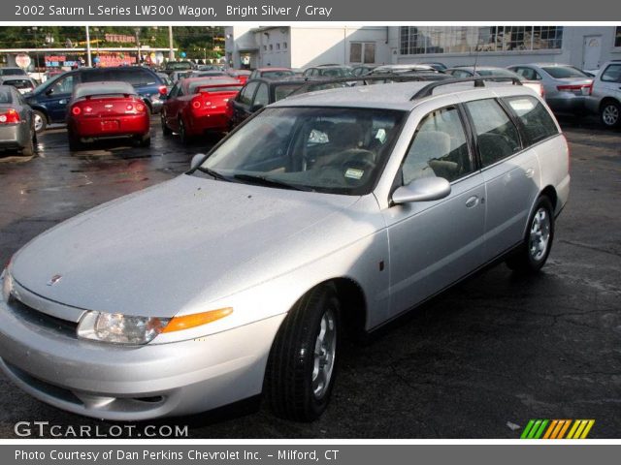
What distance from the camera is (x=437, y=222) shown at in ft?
13.5

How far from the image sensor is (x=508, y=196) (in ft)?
16.1

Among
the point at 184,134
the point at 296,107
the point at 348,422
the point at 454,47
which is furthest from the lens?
the point at 454,47

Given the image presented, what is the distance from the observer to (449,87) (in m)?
5.08

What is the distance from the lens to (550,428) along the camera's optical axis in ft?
11.0

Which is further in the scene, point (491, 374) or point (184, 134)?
point (184, 134)

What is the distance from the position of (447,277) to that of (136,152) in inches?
441

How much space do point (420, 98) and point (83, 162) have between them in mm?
10123

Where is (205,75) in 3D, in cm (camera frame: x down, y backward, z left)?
(-629, -2681, 420)

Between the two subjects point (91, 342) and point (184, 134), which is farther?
point (184, 134)

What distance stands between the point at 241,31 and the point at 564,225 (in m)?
60.1

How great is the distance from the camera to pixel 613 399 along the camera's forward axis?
3.59m

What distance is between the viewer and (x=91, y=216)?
405 cm

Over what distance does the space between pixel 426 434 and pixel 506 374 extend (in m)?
0.85

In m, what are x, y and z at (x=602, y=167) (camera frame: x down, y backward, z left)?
(-1.09, -11.16, -4.84)

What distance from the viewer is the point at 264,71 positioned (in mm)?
22344

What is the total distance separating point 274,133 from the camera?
467 centimetres

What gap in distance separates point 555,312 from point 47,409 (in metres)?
3.42

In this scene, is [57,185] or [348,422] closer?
[348,422]

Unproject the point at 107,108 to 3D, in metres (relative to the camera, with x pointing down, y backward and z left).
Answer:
(-2.58, -14.00, 4.24)

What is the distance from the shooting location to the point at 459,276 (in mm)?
4457

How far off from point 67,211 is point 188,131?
22.8 feet

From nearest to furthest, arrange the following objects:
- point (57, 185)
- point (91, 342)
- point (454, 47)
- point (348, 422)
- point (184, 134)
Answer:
point (91, 342) → point (348, 422) → point (57, 185) → point (184, 134) → point (454, 47)
